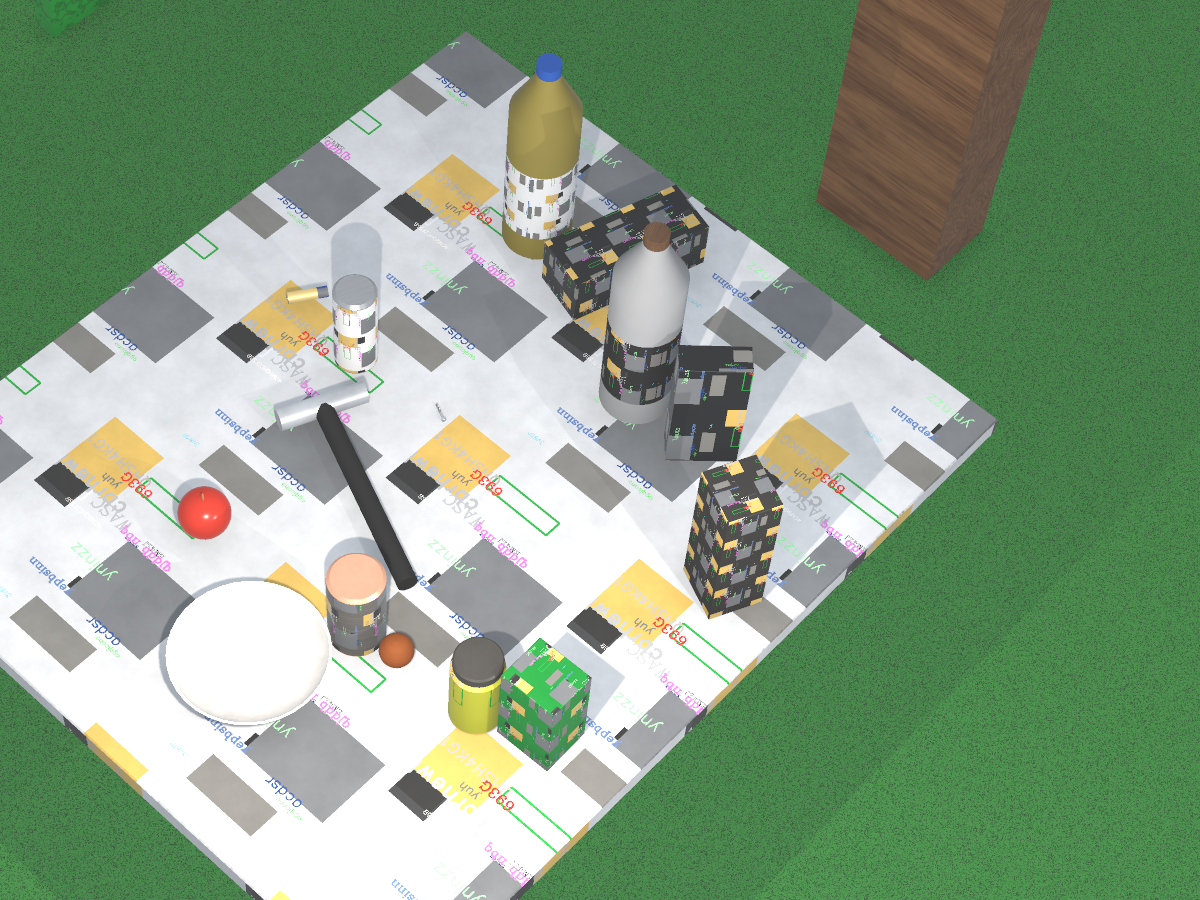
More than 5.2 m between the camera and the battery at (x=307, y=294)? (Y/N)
N
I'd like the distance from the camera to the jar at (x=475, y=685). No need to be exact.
Roughly 2.8 m
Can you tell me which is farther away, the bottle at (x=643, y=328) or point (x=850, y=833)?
Point (x=850, y=833)
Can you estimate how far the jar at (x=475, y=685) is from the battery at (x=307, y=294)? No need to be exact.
Roughly 0.6 m
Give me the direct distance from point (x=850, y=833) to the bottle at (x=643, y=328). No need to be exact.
Roughly 1.2 m
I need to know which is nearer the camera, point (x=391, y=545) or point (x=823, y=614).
Point (x=391, y=545)
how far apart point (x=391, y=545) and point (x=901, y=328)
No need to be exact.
Roughly 1.6 m
